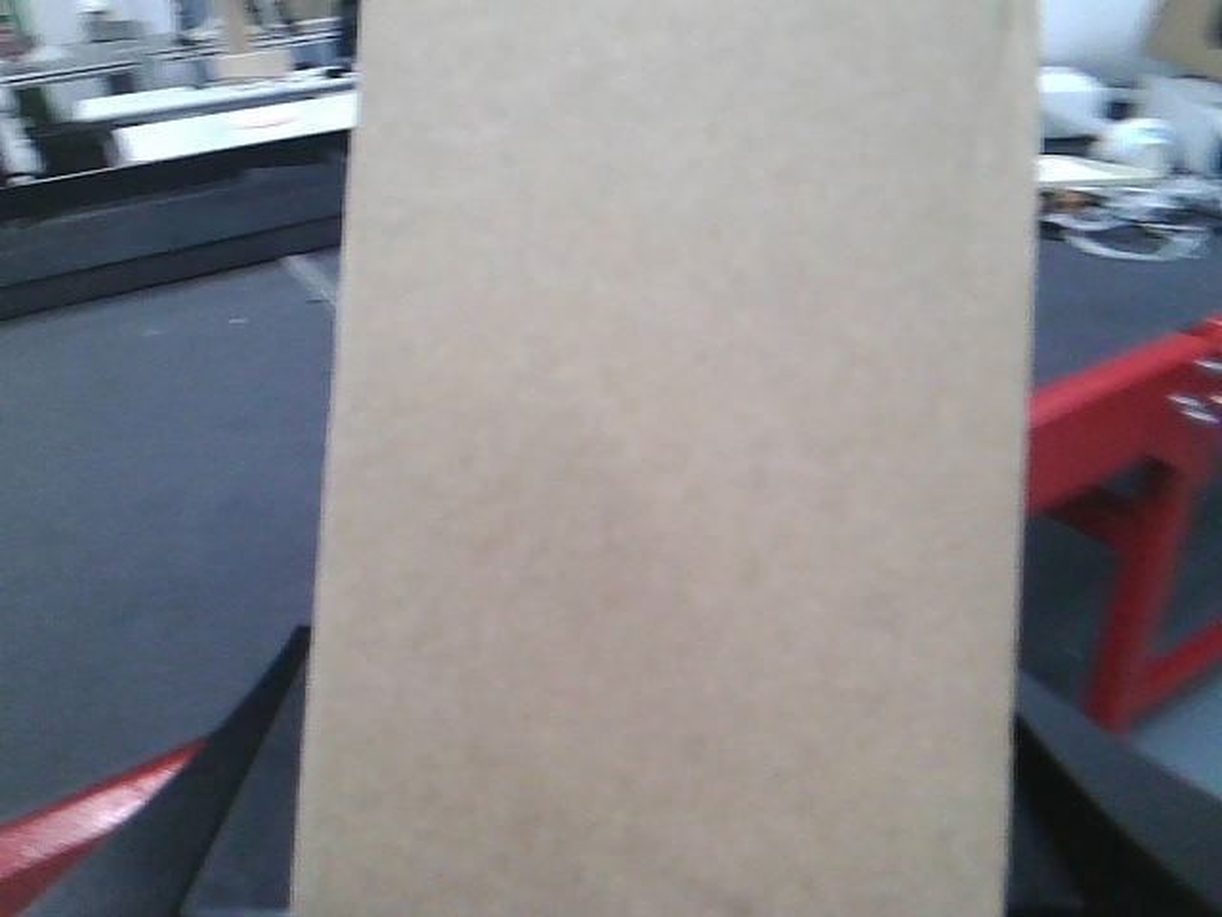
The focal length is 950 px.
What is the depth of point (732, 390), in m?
0.075
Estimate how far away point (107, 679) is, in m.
0.559
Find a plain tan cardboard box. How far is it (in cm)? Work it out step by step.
Position in the image: (669, 423)
Opposite edges: (330, 442), (1022, 475)
Span in pixels = sqrt((1022 - 330)**2 + (475 - 442)**2) = 693 px
Real span ~ 5.6 cm
Depth = focal length * real span / span in pixels = 950 * 5.6 / 693 = 7.7 cm
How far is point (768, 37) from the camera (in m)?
0.077
